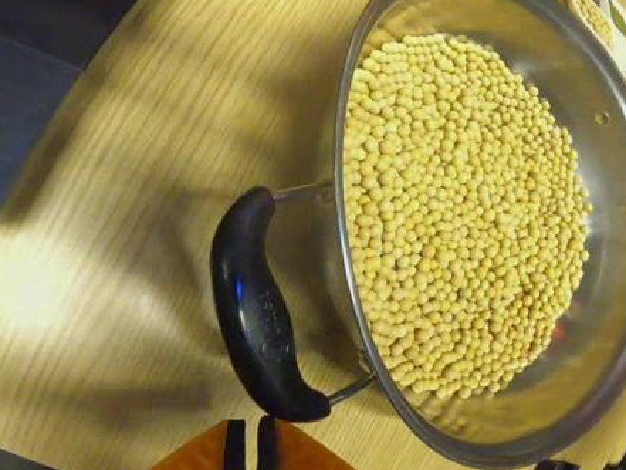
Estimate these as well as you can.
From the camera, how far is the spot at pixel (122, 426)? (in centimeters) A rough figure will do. 17
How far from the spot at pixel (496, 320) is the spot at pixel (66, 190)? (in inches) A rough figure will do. 10
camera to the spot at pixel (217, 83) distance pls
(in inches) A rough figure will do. 7
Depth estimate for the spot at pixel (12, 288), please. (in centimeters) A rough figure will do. 15
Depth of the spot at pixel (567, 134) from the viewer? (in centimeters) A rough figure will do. 29
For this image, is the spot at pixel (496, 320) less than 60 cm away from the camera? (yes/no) Yes.
